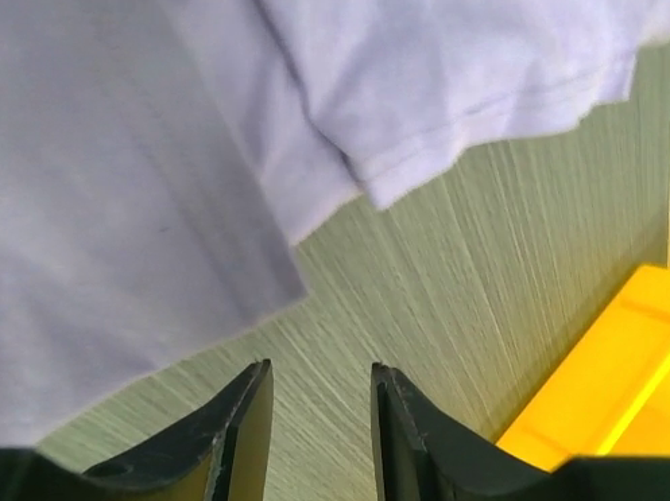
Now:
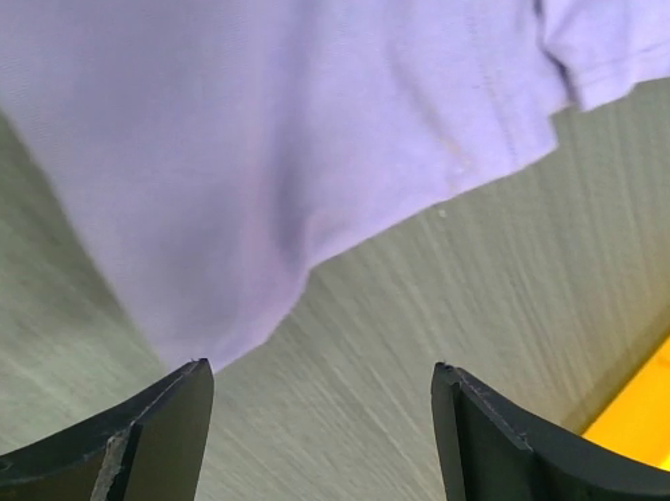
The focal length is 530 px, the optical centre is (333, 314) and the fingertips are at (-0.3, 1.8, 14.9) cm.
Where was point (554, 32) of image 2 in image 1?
[325, 106]
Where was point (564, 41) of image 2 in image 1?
[343, 114]
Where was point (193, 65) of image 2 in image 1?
out of view
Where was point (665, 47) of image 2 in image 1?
[500, 105]
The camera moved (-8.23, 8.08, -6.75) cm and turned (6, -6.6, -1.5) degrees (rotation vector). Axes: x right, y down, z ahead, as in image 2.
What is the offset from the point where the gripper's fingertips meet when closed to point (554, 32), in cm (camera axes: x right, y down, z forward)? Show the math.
Match in image 1: (325, 106)
Lens distortion: small
With the camera's turn undone = (325, 106) rotated by (-6, 6.6, 1.5) degrees = (390, 168)
Disparity in x = 390 - 554 = -164 px
Pixels from centre = 390 - 333 = 57 px
Depth = (focal length × move right - pixels from centre × move ahead) / disparity = (530 × (-8.23) - 57 × (-6.75)) / (-164) = (-4361.9 - (-384.75)) / (-164) = -3977.15 / (-164) = 24.3 cm
Right of the camera ≈ 10.3 cm
Down from the camera ≈ -13.1 cm
From the fingertips = (right, down, depth) - fingertips = (10.3, -13.1, 24.3) - (-0.3, 1.8, 14.9) = (10.6, -14.9, 9.4) cm
Between the fingers? no
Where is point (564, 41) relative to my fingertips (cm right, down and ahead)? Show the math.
Match in image 1: (343, 114)
Lens distortion: small
With the camera's turn undone = (343, 114) rotated by (-6, 6.6, 1.5) degrees = (408, 175)
Disparity in x = 408 - 564 = -156 px
Pixels from centre = 408 - 333 = 75 px
Depth = (focal length × move right - pixels from centre × move ahead) / disparity = (530 × (-8.23) - 75 × (-6.75)) / (-156) = (-4361.9 - (-506.25)) / (-156) = -3855.65 / (-156) = 24.7 cm
Right of the camera ≈ 10.9 cm
Down from the camera ≈ -12.9 cm
From the fingertips = (right, down, depth) - fingertips = (10.9, -12.9, 24.7) - (-0.3, 1.8, 14.9) = (11.2, -14.7, 9.8) cm
Between the fingers? no
